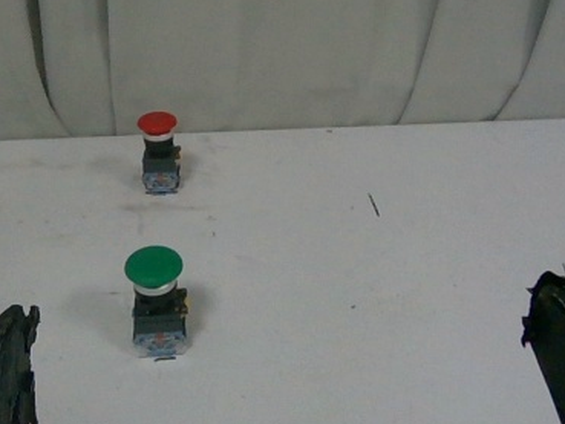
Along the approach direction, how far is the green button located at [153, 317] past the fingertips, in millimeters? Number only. 229
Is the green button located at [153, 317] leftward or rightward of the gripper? left
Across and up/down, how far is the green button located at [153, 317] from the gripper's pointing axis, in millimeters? left: 45, down: 220
